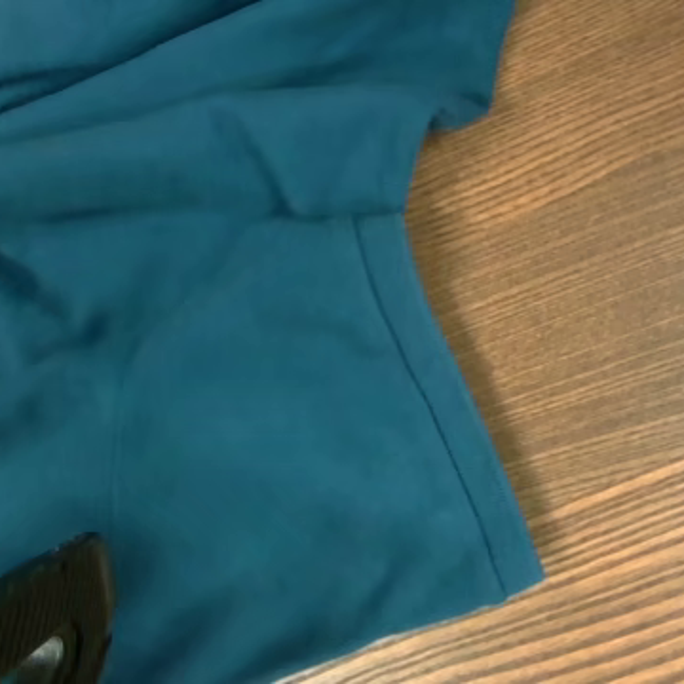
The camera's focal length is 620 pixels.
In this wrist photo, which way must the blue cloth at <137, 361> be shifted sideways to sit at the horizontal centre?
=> right
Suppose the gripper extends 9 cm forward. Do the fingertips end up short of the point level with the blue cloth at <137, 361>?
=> yes
